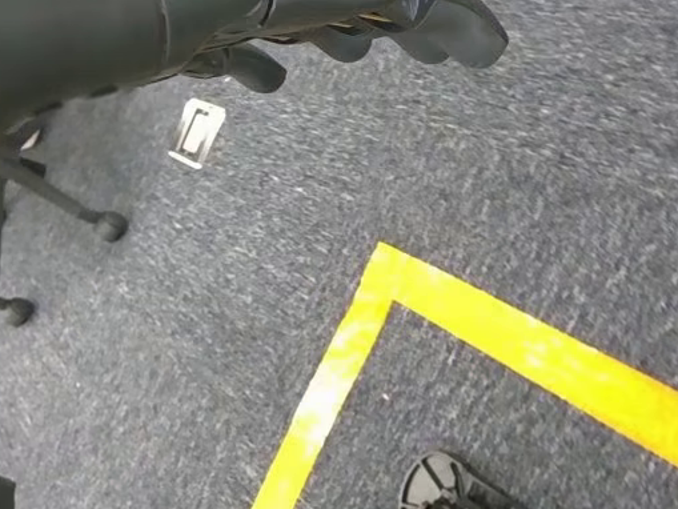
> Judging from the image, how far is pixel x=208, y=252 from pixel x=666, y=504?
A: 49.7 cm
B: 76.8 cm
B: 76.8 cm
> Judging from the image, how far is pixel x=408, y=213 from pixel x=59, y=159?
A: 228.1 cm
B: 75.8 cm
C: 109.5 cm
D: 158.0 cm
C: 109.5 cm
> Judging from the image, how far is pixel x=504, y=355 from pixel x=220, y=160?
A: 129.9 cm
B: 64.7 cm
B: 64.7 cm
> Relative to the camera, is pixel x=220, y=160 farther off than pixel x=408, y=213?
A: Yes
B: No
A: Yes
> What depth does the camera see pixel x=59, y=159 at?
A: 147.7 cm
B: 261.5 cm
A: 147.7 cm
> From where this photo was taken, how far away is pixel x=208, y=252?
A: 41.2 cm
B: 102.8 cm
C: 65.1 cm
B: 102.8 cm
